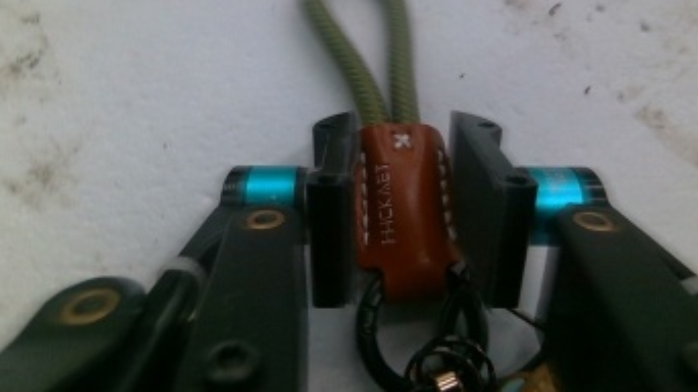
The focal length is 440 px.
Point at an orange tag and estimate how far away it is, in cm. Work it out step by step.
Pixel: (407, 250)
Edges: (403, 126), (409, 300)
Size in pixels = sqrt((409 - 403)**2 + (300 - 126)**2) = 174 px
Real size ~ 3.6 cm
Distance = focal length * real size / size in pixels = 440 * 3.6 / 174 = 9.1 cm
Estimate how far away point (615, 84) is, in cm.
12.5
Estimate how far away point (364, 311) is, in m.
0.09
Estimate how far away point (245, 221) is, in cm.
7.3
